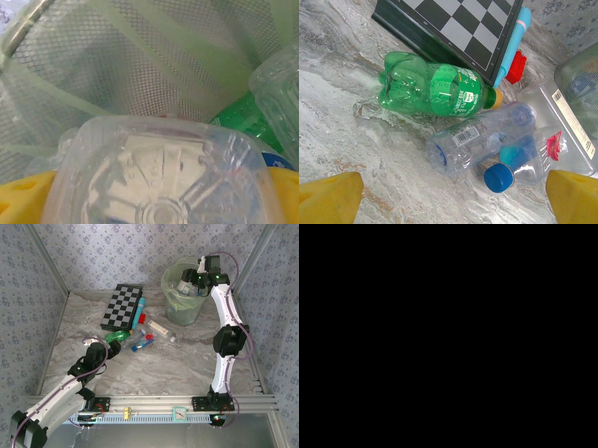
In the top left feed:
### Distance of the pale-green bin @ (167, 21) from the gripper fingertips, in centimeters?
Roughly 11.4 cm

